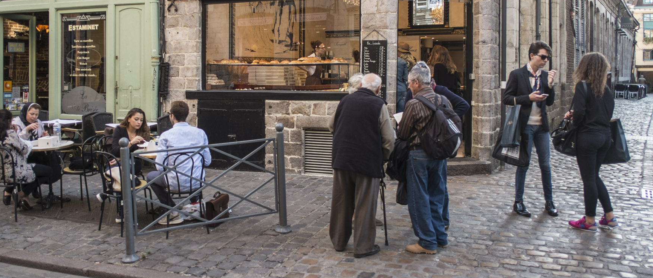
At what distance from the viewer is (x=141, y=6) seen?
10.5m

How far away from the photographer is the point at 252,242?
5.70 m

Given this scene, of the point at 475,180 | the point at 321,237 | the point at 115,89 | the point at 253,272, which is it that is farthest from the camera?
the point at 115,89

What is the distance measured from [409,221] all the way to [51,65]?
27.1 feet

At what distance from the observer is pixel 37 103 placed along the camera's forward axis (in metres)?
12.5

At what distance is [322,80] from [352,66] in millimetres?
510

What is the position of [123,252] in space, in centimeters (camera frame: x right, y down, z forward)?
(-186, 104, 549)

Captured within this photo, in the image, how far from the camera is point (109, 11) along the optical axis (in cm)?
1083

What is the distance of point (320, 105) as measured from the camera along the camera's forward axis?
9.26 metres

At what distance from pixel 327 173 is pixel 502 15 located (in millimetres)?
3752

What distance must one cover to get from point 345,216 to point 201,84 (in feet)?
18.6

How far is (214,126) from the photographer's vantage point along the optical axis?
991cm

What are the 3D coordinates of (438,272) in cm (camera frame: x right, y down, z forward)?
(90, 107, 481)

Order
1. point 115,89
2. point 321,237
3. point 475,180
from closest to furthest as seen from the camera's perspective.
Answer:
1. point 321,237
2. point 475,180
3. point 115,89

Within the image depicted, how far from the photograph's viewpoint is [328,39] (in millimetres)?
9505

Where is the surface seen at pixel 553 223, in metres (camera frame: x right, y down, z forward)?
(2.37, 0.89, 6.28)

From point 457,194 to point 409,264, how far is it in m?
3.00

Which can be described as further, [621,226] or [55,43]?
[55,43]

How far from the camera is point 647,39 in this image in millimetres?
66503

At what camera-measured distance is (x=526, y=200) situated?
7.44m

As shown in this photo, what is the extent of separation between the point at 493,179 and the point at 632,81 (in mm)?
50420

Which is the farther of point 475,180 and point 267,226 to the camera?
point 475,180
